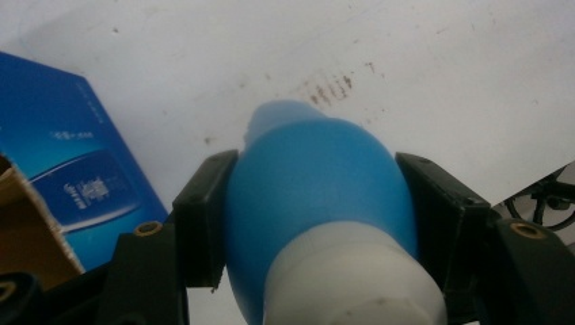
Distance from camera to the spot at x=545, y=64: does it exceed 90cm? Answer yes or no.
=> no
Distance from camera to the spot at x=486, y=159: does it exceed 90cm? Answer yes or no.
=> no
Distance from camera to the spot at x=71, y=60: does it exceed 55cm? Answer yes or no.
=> no
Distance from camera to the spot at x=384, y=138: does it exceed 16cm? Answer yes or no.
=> yes
